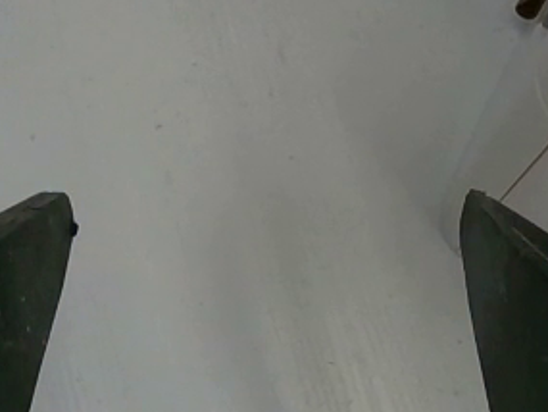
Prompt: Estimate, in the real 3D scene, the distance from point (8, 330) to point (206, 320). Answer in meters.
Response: 0.248 meters

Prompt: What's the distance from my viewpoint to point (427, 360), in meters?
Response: 0.364 meters

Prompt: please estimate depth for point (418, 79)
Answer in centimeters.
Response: 41.1 centimeters

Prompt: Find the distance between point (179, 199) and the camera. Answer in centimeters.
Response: 38.8 centimeters

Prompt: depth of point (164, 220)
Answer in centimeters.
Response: 38.4 centimeters

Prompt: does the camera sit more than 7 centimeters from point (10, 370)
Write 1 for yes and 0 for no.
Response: 1

